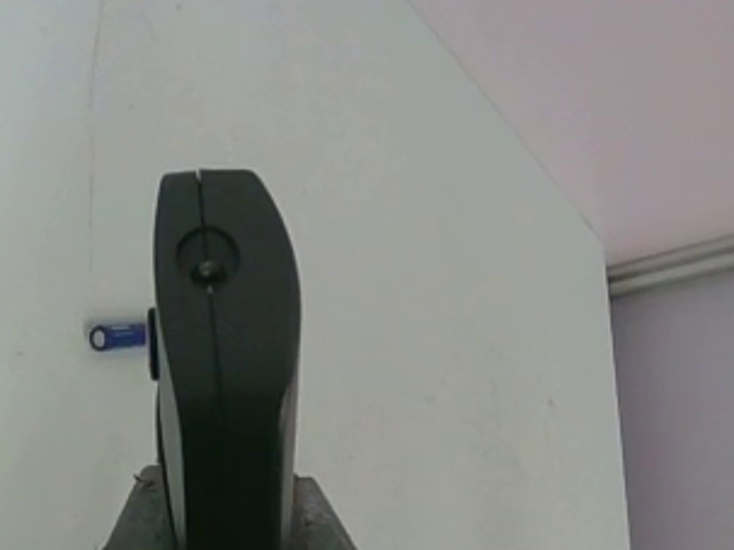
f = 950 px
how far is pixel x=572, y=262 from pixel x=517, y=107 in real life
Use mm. 164 mm.
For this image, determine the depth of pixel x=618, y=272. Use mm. 1057 mm.
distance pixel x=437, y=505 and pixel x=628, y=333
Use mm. 541 mm.
